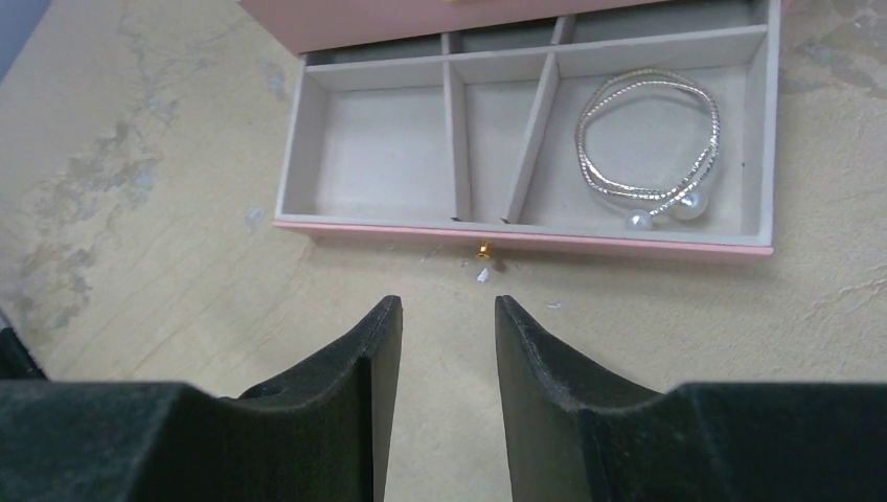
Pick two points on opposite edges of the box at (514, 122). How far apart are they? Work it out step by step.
True span ≈ 21.8 cm
Endpoints: (291, 116), (774, 131)
Span in the image = √((774 − 291)² + (131 − 116)²) = 483 px
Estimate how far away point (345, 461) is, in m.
0.071
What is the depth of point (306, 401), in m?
0.066
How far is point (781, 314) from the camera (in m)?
0.179
